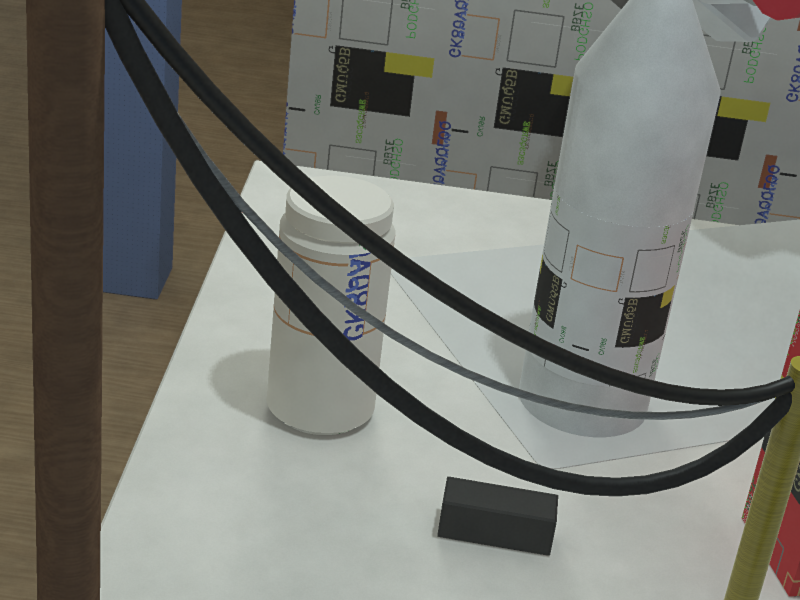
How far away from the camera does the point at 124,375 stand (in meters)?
2.36

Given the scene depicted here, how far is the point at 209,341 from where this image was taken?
101.7 cm

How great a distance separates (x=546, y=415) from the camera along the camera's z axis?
38.14 inches

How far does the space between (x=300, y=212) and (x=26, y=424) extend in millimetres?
1467

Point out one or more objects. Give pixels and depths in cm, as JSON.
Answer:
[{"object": "block", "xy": [498, 516], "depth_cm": 84.4}]

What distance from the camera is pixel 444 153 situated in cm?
156.3

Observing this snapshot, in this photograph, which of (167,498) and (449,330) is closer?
(167,498)

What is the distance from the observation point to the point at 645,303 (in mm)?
918

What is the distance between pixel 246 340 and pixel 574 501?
10.36 inches

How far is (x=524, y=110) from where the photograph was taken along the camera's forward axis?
1.53 metres

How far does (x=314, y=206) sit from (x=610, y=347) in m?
0.44

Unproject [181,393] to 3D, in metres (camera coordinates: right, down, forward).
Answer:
(-0.142, 0.061, 0.959)

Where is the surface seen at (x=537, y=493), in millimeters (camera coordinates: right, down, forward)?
(80, 113, 861)

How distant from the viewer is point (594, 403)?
0.95 meters

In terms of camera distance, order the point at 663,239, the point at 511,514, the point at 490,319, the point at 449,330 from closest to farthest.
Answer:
the point at 490,319 < the point at 511,514 < the point at 663,239 < the point at 449,330

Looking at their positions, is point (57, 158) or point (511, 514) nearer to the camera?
point (57, 158)

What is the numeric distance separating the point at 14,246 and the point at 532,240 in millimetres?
1695

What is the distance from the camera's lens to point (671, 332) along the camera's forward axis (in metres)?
1.10
